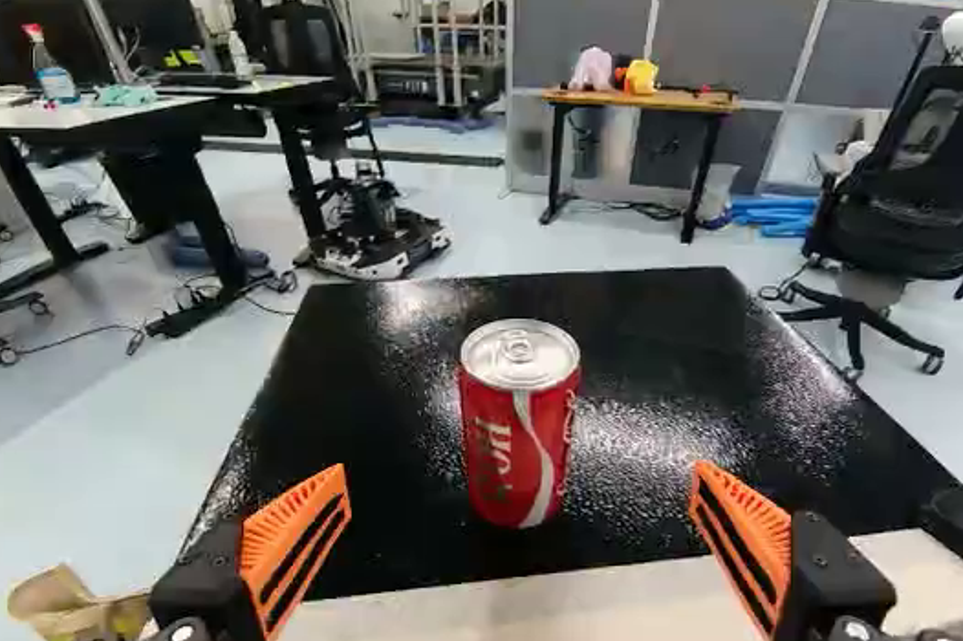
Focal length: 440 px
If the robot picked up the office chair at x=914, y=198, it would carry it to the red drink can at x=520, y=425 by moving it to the left in the frame.
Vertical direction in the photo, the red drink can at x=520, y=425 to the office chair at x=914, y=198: up.
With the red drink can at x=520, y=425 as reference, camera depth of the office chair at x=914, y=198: farther.
